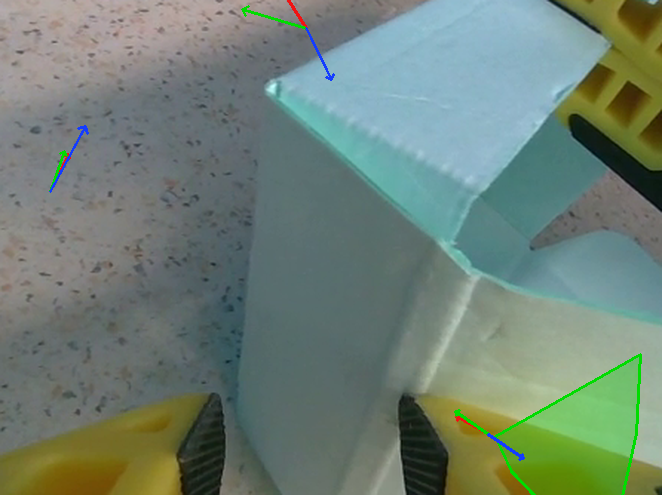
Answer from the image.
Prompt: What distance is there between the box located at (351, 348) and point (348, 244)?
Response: about 0.8 in

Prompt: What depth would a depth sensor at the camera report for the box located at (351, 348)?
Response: about 3.9 in

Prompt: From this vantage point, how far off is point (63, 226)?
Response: about 6.4 in

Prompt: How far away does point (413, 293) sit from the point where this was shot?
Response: about 3.3 in

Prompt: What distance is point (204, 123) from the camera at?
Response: about 8.1 in

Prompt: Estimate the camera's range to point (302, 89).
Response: about 3.6 in

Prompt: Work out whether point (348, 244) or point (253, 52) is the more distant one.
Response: point (253, 52)

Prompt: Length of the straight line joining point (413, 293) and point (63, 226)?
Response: about 4.7 in

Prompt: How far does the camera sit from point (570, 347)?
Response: about 3.2 in

